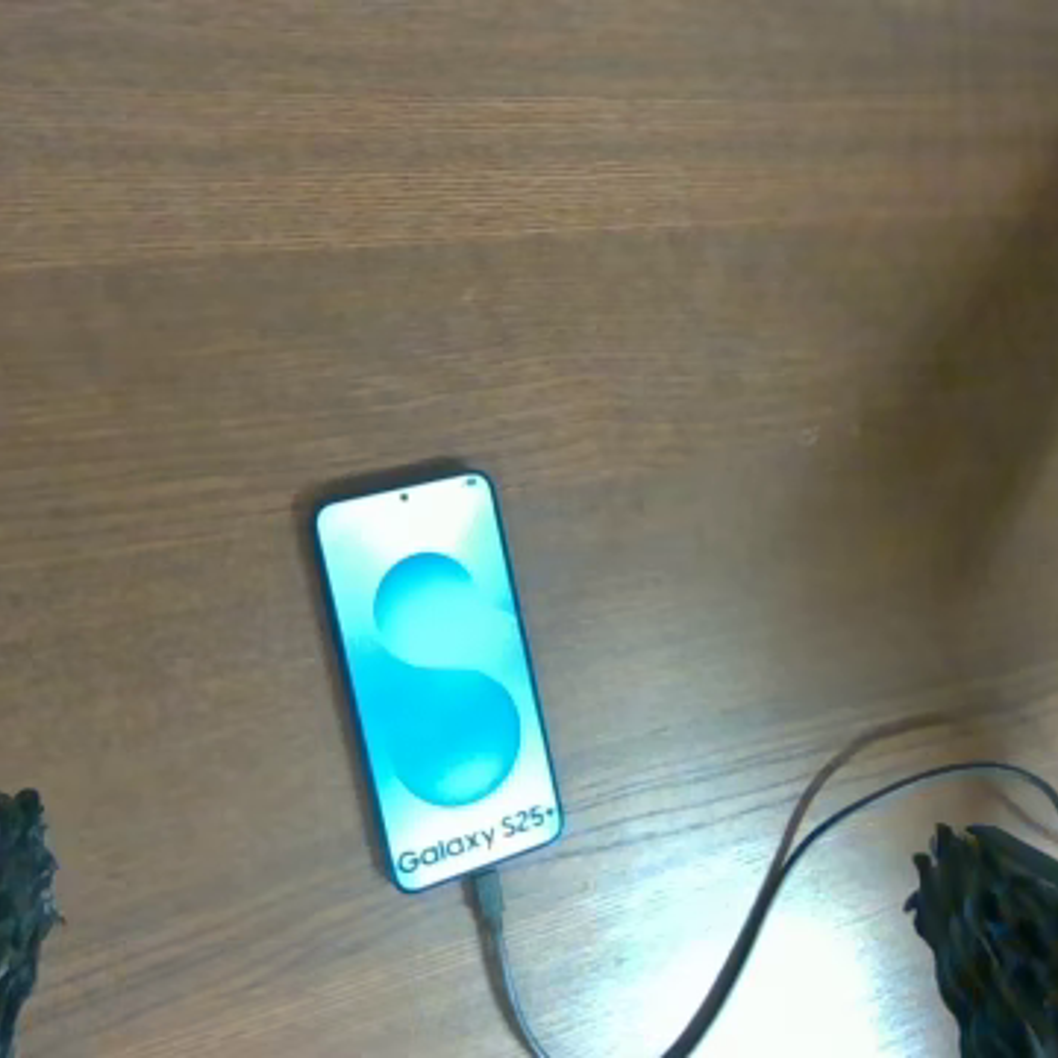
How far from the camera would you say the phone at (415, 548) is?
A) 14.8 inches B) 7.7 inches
A
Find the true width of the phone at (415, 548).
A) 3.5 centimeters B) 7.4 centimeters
B
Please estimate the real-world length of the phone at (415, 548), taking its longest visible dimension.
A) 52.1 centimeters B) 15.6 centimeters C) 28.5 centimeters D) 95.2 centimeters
B
